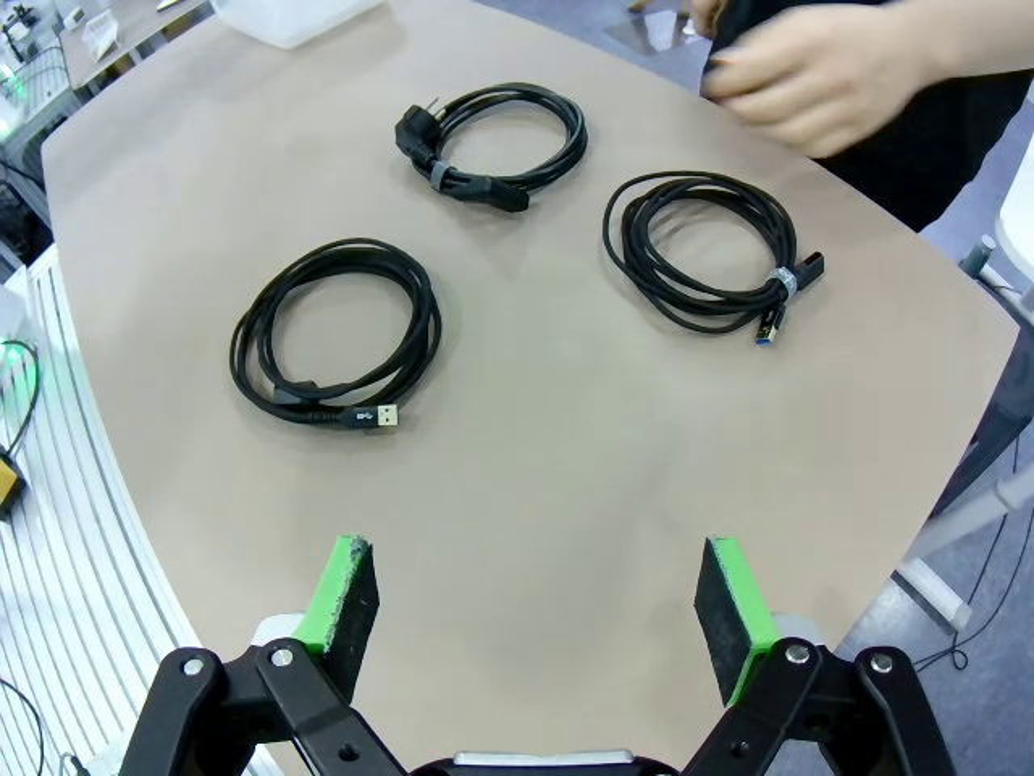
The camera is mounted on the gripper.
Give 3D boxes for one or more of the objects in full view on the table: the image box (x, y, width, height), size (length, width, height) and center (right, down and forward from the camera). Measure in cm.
1. coiled black power cord: [229, 238, 212, 190], [16.2, 14.7, 2.0], [-13.1, -4.2, 39.8] cm
2. coiled black power cord: [603, 171, 221, 173], [15.0, 13.7, 2.0], [13.8, -10.2, 39.4] cm

